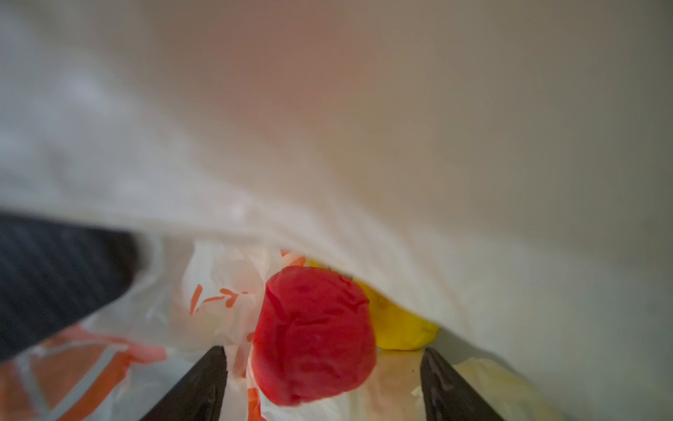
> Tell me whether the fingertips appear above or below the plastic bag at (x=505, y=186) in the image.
below
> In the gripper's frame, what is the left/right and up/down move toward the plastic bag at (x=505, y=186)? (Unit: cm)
right: 14.0, then up: 2.9
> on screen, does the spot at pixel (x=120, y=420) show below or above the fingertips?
below
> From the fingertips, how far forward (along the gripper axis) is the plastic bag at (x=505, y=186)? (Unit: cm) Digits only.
10.9
